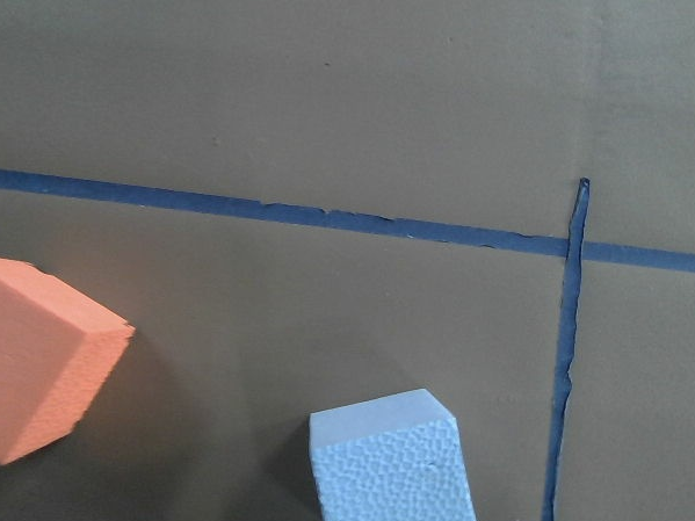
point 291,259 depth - 272 mm
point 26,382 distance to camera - 208 mm
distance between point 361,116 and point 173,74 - 98 mm
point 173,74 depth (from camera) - 274 mm
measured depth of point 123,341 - 259 mm
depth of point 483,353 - 276 mm
